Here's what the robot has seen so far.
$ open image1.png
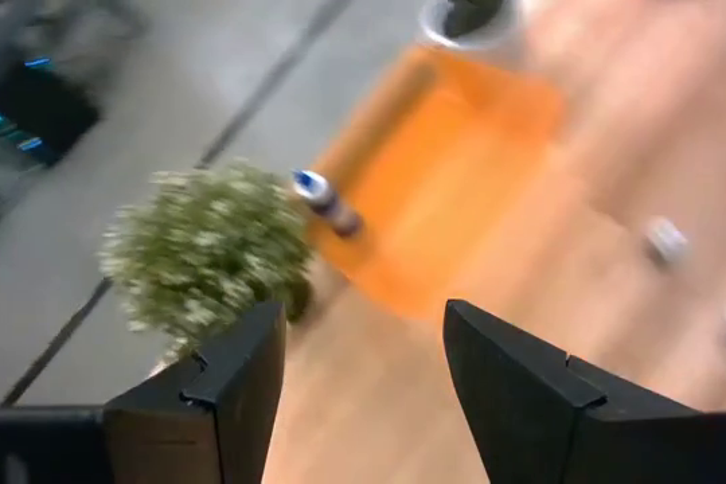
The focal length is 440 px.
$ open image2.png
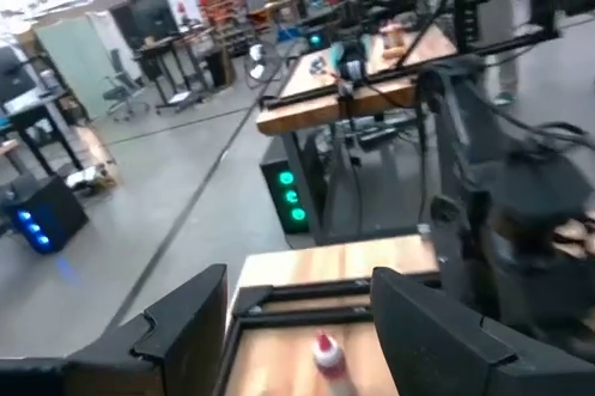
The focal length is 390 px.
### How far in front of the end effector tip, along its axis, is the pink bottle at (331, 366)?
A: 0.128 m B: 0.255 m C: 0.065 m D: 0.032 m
B

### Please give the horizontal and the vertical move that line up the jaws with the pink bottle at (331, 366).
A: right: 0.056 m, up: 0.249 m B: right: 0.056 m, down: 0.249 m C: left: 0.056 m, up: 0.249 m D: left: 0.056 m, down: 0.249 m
B

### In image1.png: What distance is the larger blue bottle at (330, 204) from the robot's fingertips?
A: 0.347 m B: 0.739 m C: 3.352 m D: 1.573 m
A

